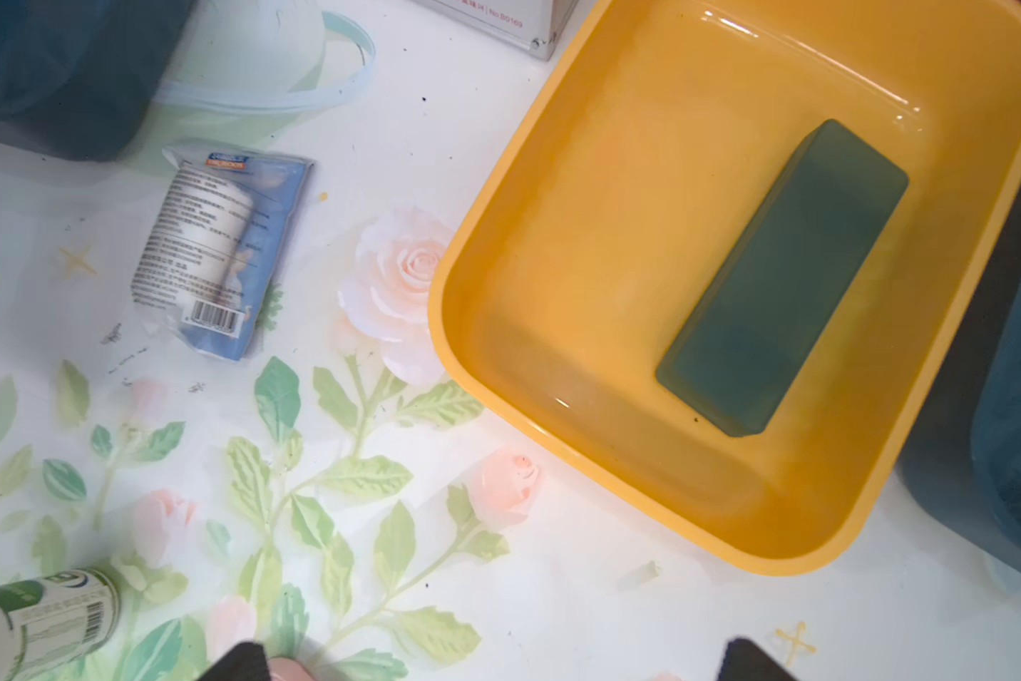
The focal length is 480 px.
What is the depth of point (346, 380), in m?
0.321
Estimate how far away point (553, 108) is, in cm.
28.2
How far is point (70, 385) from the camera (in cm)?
32.2
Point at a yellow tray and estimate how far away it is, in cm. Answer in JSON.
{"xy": [739, 39], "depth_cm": 34.7}
